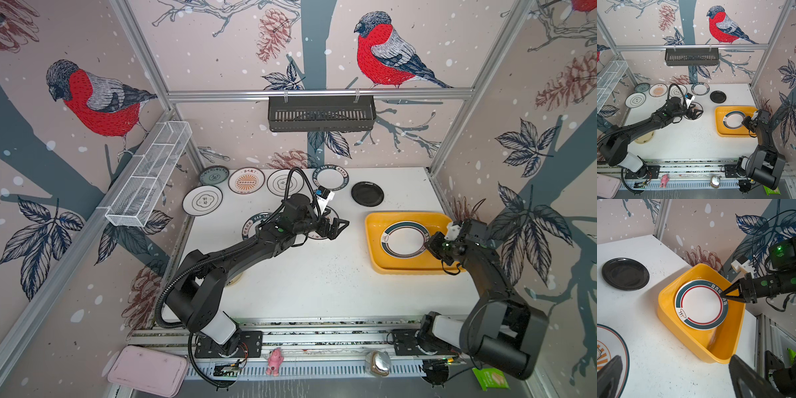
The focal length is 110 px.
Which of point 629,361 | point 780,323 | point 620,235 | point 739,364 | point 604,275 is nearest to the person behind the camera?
point 739,364

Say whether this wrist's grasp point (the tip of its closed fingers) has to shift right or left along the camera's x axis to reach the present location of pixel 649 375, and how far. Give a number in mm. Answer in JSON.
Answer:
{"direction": "left", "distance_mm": 88}

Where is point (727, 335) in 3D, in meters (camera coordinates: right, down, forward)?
(0.094, 0.111, 0.385)

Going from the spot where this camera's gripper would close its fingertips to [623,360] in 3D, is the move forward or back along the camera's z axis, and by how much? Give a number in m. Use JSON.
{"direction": "forward", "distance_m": 0.126}

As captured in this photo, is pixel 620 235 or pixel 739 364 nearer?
pixel 739 364

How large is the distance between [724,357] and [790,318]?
0.49 metres

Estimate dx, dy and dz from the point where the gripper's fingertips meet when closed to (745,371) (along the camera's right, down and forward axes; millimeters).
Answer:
(49, -5, -13)

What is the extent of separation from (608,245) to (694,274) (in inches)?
14.89

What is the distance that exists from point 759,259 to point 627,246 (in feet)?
1.91

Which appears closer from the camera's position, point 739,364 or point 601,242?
point 739,364

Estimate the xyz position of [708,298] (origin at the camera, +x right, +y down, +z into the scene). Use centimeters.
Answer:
(4.1, -0.1, 42.9)

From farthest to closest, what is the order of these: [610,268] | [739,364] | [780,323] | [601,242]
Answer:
[780,323] > [601,242] > [610,268] > [739,364]

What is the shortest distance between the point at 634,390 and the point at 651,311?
18.5 centimetres

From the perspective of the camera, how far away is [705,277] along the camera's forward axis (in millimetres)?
562

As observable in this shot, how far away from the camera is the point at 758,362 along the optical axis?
450mm

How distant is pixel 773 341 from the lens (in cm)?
55.8

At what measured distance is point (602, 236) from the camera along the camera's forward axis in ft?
1.27

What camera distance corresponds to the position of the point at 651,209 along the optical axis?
53.0 centimetres

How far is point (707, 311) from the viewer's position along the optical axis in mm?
408

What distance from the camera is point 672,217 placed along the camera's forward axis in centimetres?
59.0

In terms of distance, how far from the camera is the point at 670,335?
32.2 centimetres

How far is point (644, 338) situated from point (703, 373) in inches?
7.04

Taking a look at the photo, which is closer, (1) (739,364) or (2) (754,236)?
(1) (739,364)

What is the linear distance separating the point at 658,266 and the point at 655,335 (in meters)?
0.30

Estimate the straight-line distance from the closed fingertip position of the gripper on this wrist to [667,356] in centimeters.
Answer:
22.0

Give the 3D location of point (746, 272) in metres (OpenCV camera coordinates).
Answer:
(0.159, -0.081, 0.404)

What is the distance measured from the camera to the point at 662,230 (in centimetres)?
64.4
